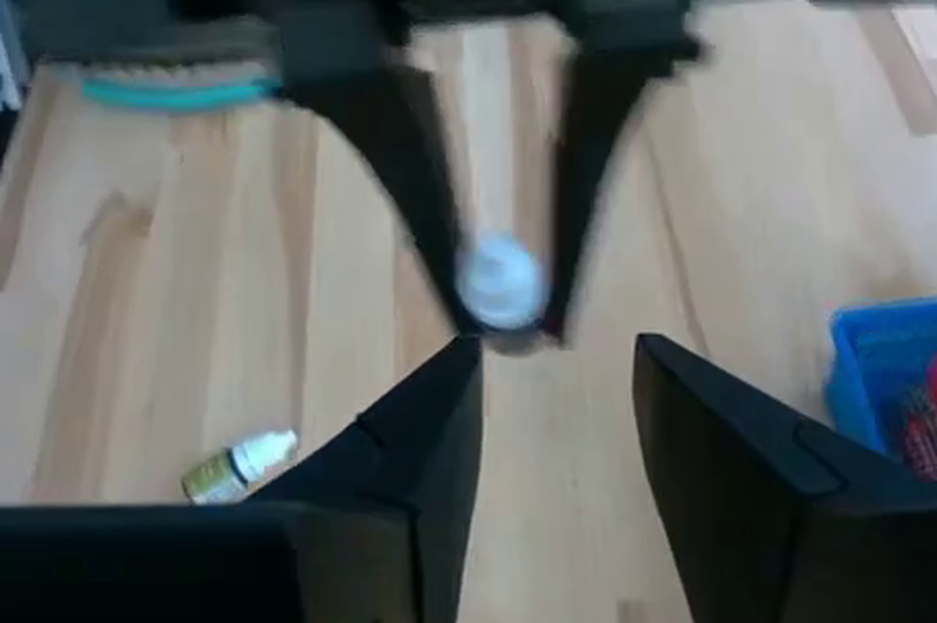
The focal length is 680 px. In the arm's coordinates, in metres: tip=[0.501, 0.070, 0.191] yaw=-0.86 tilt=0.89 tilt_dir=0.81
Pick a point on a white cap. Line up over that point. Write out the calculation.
White cap: pixel (500, 283)
Going straight down, the gripper lands at: (591, 539)
Gap right in the picture ~ -0.016 m
Gap up in the picture ~ 0.029 m
Picture right, in the arm's axes = (cos(yaw), sin(yaw)) = (cos(-0.86), sin(-0.86)) = (0.652, -0.758)
Picture up, in the arm's axes = (-sin(yaw), cos(yaw)) = (0.758, 0.652)
Move = gap right * picture right + gap up * picture up = -0.016 * (0.652, -0.758) + 0.029 * (0.758, 0.652) = (0.012, 0.031) m
New position = tip + move = (0.501, 0.070) + (0.012, 0.031) = (0.513, 0.101) m
Length of the move = sqrt(0.012**2 + 0.031**2) = 0.033 m
Lined up already (within 0.02 m)? 0.033 >= 0.02, so no
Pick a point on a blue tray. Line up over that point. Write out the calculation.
Blue tray: pixel (890, 335)
Going straight down, the gripper lands at: (591, 539)
Gap right in the picture ~ 0.120 m
Gap up in the picture ~ 0.066 m
Picture right, in the arm's axes = (cos(yaw), sin(yaw)) = (cos(-0.86), sin(-0.86)) = (0.652, -0.758)
Picture up, in the arm's axes = (-sin(yaw), cos(yaw)) = (0.758, 0.652)
Move = gap right * picture right + gap up * picture up = 0.120 * (0.652, -0.758) + 0.066 * (0.758, 0.652) = (0.128, -0.048) m
New position = tip + move = (0.501, 0.070) + (0.128, -0.048) = (0.629, 0.022) m
Length of the move = sqrt(0.128**2 + (-0.048)**2) = 0.137 m
Lined up already (within 0.02 m)? 0.137 >= 0.02, so no
